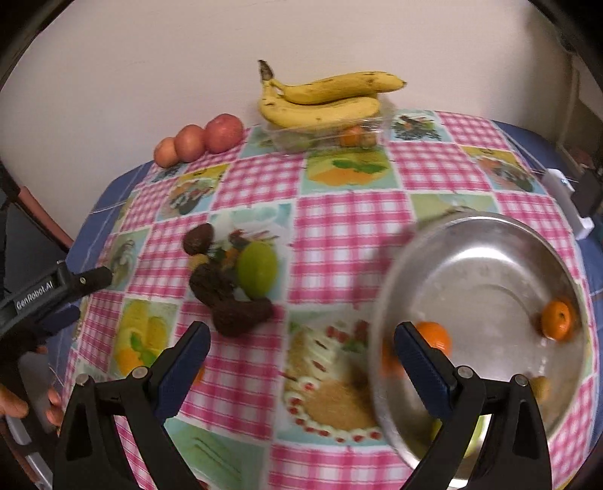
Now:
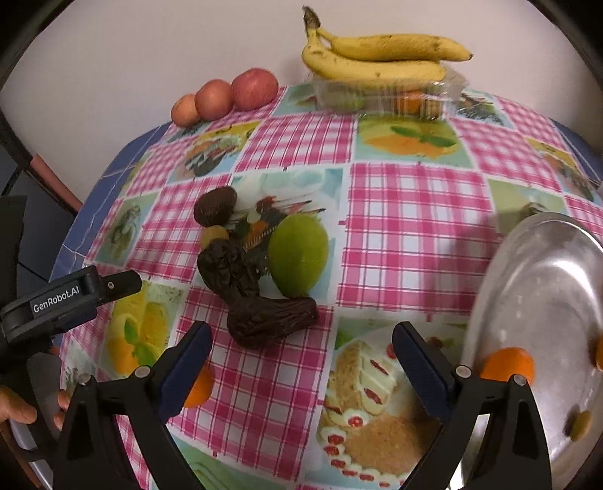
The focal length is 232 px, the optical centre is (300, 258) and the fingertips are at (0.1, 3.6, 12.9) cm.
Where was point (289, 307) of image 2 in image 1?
[253, 307]
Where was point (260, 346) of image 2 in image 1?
[236, 337]
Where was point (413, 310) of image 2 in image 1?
[344, 302]
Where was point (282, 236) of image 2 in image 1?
[246, 259]
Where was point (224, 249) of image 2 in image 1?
[207, 270]
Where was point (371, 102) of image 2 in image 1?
[316, 142]
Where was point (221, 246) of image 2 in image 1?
[204, 268]
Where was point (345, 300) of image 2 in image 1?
[293, 300]
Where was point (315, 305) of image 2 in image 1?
[271, 304]
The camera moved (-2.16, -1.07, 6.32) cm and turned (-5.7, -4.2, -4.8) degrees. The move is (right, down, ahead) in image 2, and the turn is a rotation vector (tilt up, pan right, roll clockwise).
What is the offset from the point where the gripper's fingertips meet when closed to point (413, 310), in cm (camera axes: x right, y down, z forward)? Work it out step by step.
Same point in image 1: (344, 302)
Lens distortion: too large to triangulate
Estimated depth ≈ 13.1 cm
Right of the camera ≈ 7.1 cm
Down from the camera ≈ 3.2 cm
Offset = (right, down, depth) - fingertips = (7.1, 3.2, 13.1) - (0.1, 3.6, 12.9) = (7.0, -0.4, 0.2) cm
Is that point where the fingertips would close? no
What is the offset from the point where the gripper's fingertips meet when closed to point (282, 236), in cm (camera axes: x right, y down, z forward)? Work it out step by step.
Same point in image 1: (246, 259)
Lens distortion: too large to triangulate
Estimated depth ≈ 13.9 cm
Right of the camera = (x - centre x) * depth / focal length = (282 - 300) * 13.9 / 232 = -1.1 cm
Down from the camera = (y - centre y) * depth / focal length = (236 - 258) * 13.9 / 232 = -1.3 cm
Offset = (right, down, depth) - fingertips = (-1.1, -1.3, 13.9) - (0.1, 3.6, 12.9) = (-1.2, -4.9, 1.0) cm
Is that point where the fingertips would close? no
